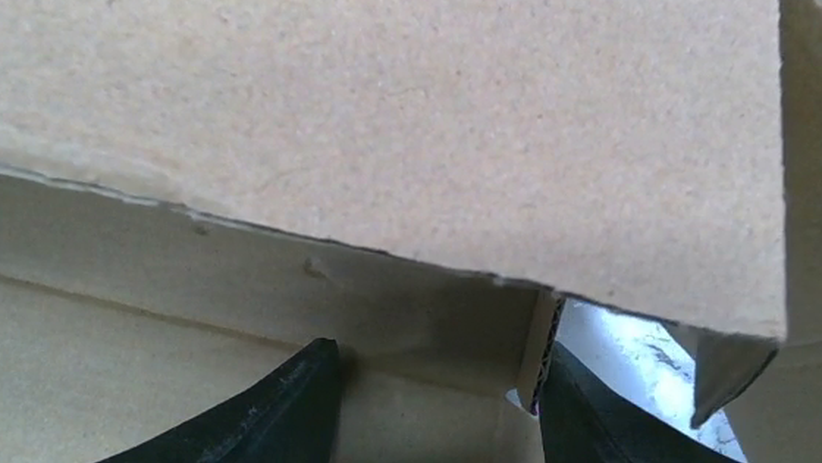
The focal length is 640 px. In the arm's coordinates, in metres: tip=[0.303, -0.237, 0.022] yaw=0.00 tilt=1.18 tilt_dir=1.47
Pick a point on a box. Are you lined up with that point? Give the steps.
Box: at (234, 137)
Going straight down, the gripper lands at: (436, 354)
Gap right in the picture ≈ -0.038 m
Gap up in the picture ≈ 0.007 m
Picture right, in the arm's axes = (cos(yaw), sin(yaw)) = (cos(0.00), sin(0.00)) = (1.000, 0.000)
Picture up, in the arm's axes = (-sin(yaw), cos(yaw)) = (0.000, 1.000)
Move = gap right · picture right + gap up · picture up = -0.038 · (1.000, 0.000) + 0.007 · (0.000, 1.000) = (-0.038, 0.007) m
Goal = tip + move = (0.303, -0.237) + (-0.038, 0.007) = (0.265, -0.230) m
Distance to move = √((-0.038)² + 0.007²) = 0.039 m
Lined up (within 0.02 m)? 0.039 ≥ 0.02, so no
